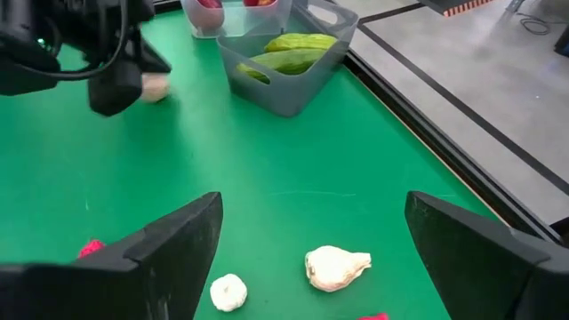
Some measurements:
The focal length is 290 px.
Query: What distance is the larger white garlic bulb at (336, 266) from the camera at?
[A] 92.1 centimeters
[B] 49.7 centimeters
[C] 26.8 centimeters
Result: [C] 26.8 centimeters
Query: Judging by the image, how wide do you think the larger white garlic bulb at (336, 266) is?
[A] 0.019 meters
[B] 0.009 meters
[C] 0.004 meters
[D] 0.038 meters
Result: [D] 0.038 meters
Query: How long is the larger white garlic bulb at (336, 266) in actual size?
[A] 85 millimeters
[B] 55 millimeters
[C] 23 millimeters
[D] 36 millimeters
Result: [B] 55 millimeters
